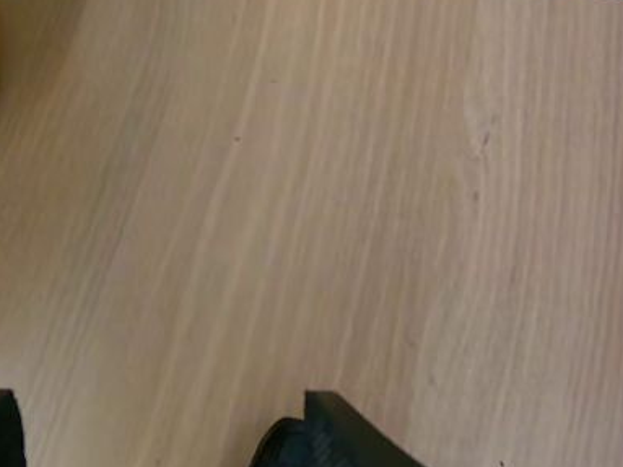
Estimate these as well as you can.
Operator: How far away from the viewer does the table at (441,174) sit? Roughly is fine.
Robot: 23 centimeters
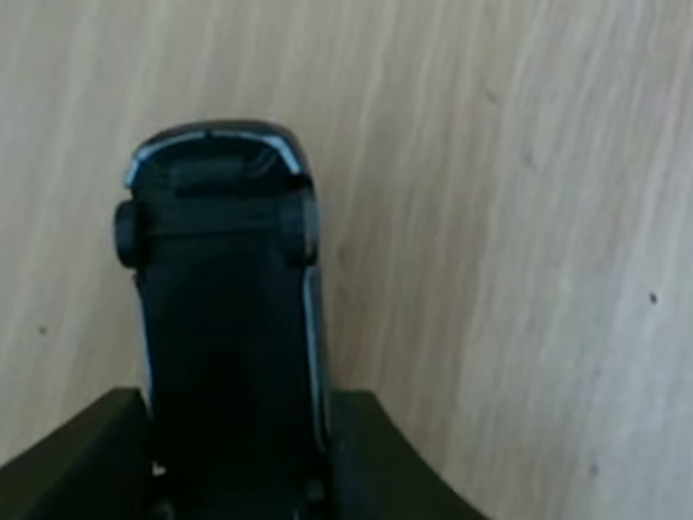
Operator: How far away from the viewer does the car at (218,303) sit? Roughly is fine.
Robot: 11 centimeters
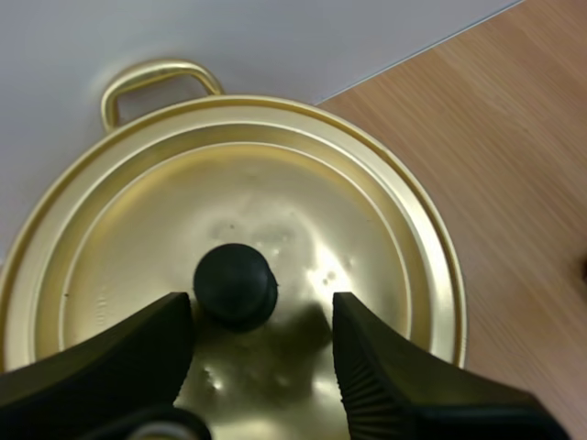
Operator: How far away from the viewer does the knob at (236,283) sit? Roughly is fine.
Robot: 10 centimeters
